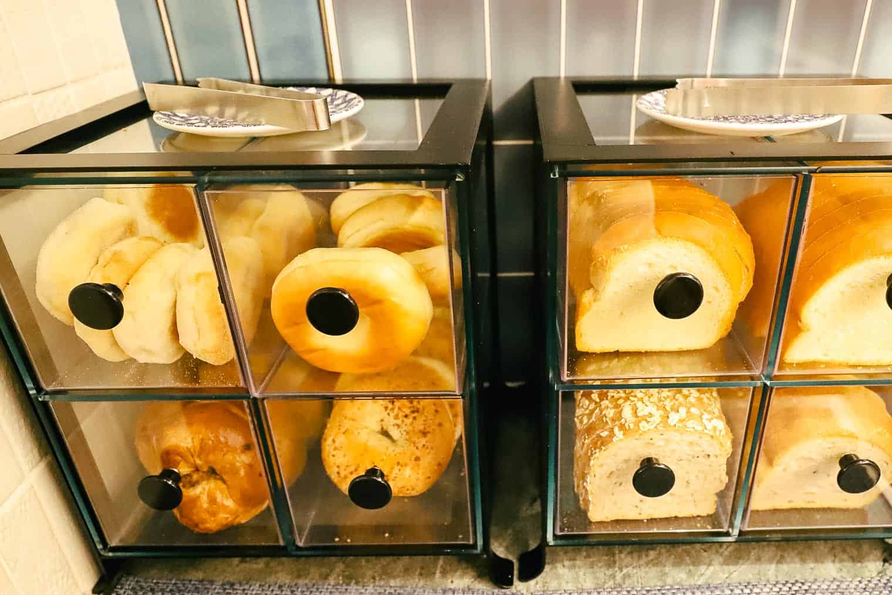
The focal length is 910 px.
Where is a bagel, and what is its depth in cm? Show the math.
Position in the image: (373, 298)
Endpoints: (272, 298), (430, 317)
Span in pixels = √((430 - 272)² + (317 - 298)²) = 159 px
True span ≈ 11.1 cm
Depth = focal length · true span / span in pixels = 910 · 11.1 / 159 = 63.5 cm
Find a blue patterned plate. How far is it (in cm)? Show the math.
Position in the image: (252, 130)
Endpoints: (158, 124), (361, 103)
Span in pixels = √((361 - 158)² + (124 - 103)²) = 204 px
True span ≈ 15.8 cm
Depth = focal length · true span / span in pixels = 910 · 15.8 / 204 = 70.5 cm
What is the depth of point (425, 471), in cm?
73.6
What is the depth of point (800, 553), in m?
0.81
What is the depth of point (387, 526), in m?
0.77
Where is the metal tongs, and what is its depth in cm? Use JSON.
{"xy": [796, 95], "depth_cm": 65.6}
